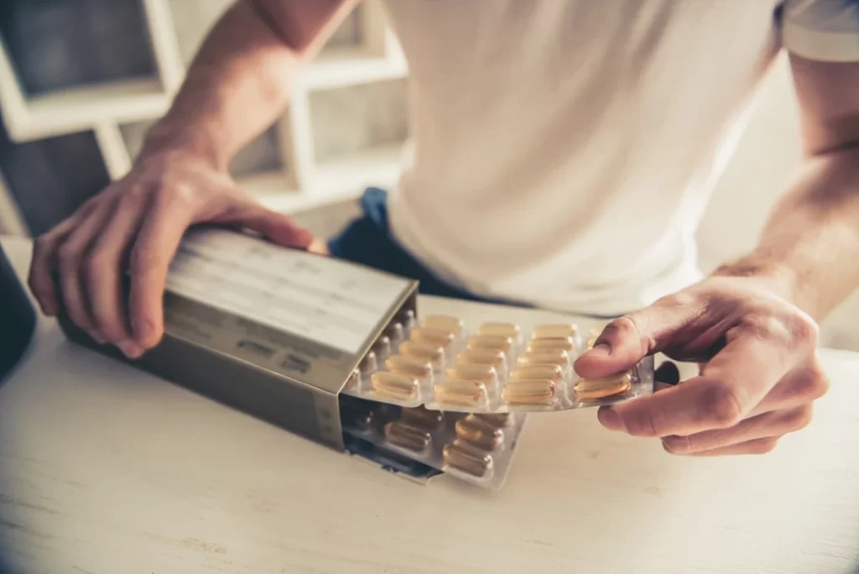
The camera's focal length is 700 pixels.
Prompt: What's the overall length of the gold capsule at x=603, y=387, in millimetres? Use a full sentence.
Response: The longest visible dimension of the gold capsule at x=603, y=387 is 20 millimetres.

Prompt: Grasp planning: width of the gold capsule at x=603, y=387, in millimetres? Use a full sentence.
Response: For the gold capsule at x=603, y=387, the width is 7 millimetres.

